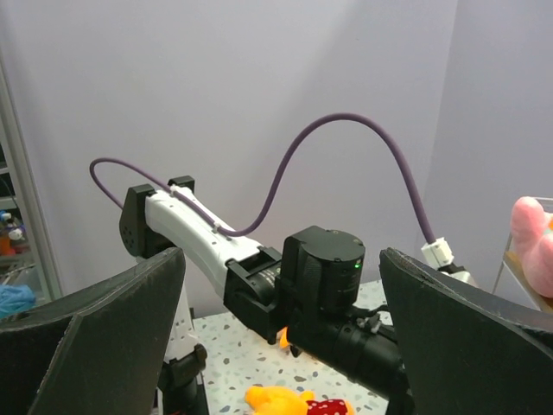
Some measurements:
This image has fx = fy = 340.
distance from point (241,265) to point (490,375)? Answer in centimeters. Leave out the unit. 30.3
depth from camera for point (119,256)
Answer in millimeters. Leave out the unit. 808
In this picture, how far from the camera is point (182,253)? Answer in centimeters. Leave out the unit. 15.0
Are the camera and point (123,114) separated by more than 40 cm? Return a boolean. True
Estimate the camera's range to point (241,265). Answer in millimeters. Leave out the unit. 359
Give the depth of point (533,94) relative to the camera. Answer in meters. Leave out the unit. 0.705
